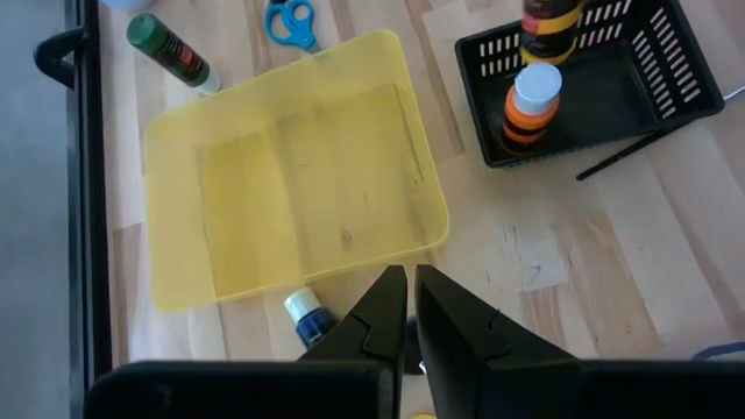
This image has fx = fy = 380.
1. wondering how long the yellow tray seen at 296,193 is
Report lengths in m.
0.264m
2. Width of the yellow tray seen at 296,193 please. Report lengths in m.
0.188m
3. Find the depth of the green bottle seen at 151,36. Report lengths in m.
0.337m
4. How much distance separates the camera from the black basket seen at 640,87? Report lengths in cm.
30.5cm
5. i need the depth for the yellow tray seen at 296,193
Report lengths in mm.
372mm
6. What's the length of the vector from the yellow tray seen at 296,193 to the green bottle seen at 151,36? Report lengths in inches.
7.5in
